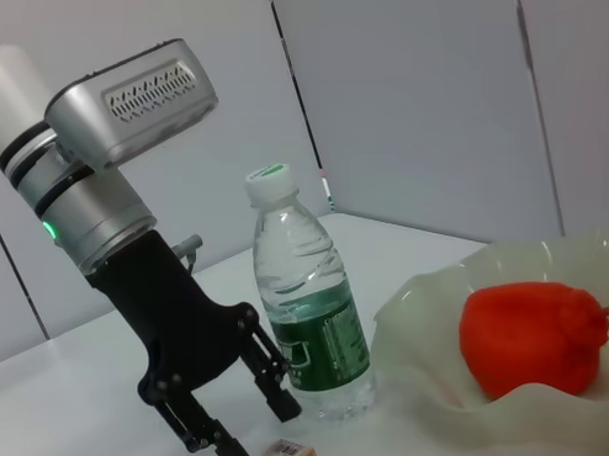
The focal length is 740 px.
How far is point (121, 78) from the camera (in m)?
0.37
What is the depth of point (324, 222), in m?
0.96
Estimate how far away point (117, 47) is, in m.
0.85
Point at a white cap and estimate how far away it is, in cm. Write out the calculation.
Location: (271, 184)
Endpoints: (247, 192), (292, 176)
Apparent size = √((292 - 247)² + (192 - 176)²) = 48 px
Actual size ≈ 3.0 cm
Distance from the camera = focal length × actual size / apparent size = 740 × 3.0 / 48 = 46.2 cm
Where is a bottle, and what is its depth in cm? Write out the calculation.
Location: (298, 268)
Endpoints: (266, 167), (344, 417)
Apparent size = √((344 - 266)² + (417 - 167)²) = 262 px
Actual size ≈ 17.8 cm
Distance from the camera = focal length × actual size / apparent size = 740 × 17.8 / 262 = 50.3 cm
